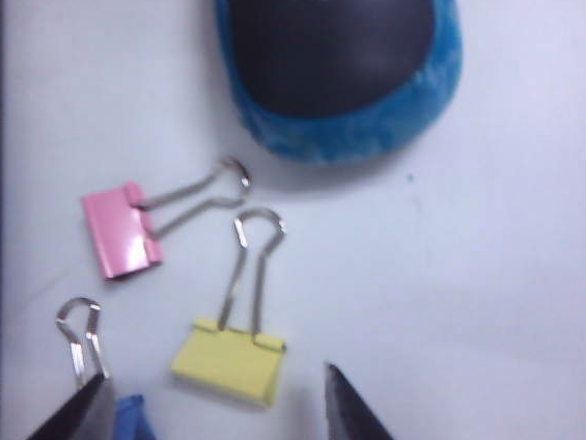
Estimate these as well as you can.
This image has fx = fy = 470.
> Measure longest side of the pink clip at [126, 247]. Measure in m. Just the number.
0.025
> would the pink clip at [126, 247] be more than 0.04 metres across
No
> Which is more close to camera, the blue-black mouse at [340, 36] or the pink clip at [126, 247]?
blue-black mouse
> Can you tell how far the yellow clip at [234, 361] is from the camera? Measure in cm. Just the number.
12.1
